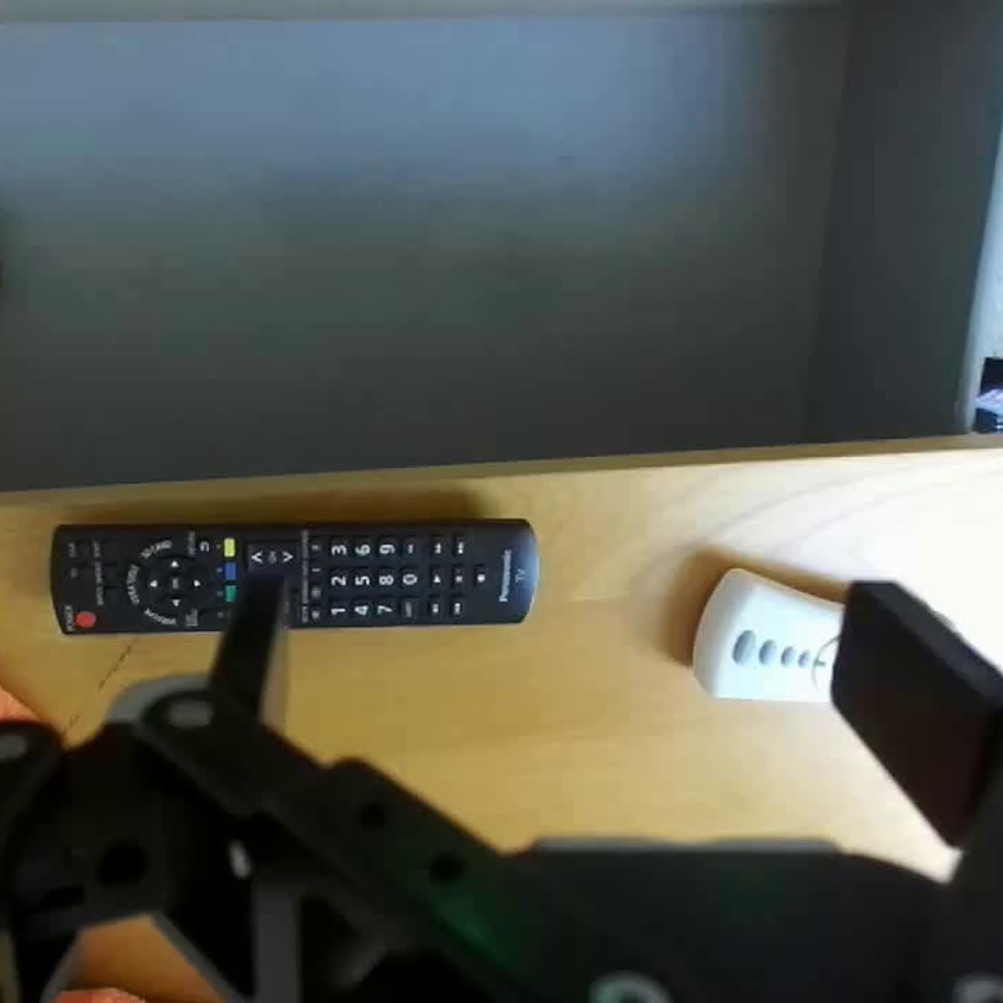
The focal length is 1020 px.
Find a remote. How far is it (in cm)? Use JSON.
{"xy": [148, 580], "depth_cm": 44.0}
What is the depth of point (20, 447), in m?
0.676
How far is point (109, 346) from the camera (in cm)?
66.2
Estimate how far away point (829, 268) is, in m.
0.670
